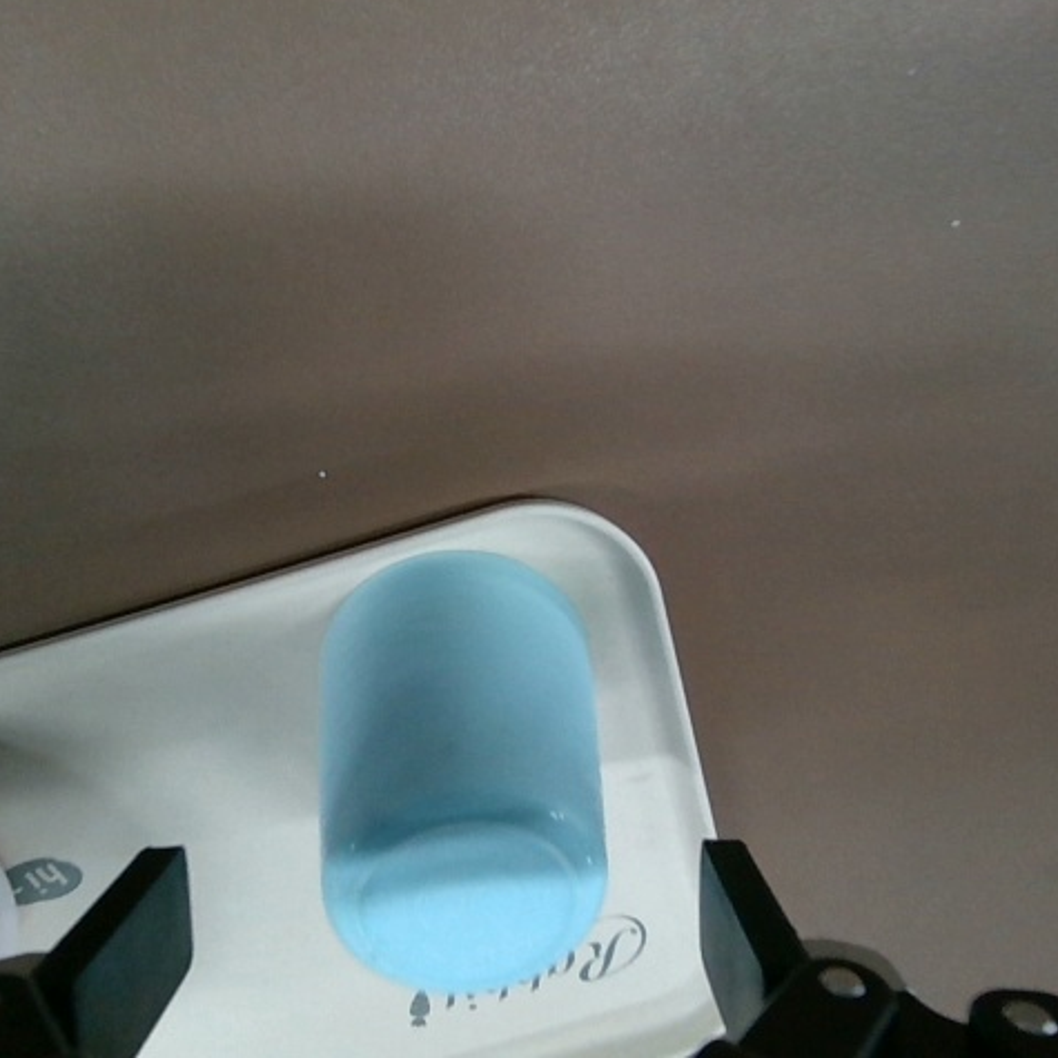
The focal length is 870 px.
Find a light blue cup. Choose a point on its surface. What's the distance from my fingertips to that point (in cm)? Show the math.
Where the fingertips would meet: pixel (449, 859), depth ≈ 16.4 cm
Light blue cup: pixel (464, 829), depth ≈ 15.9 cm
Forward = object depth - fingertip depth = 15.9 - 16.4 = -0.5 cm
Right of the fingertips ≈ 0.3 cm
Down from the fingertips ≈ -0.7 cm
Distance = √(forward² + right² + down²) = √((-0.5)² + 0.3² + (-0.7)²) = 0.9 cm
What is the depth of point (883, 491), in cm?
23.7
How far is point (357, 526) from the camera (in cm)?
22.7
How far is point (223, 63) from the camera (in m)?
0.18
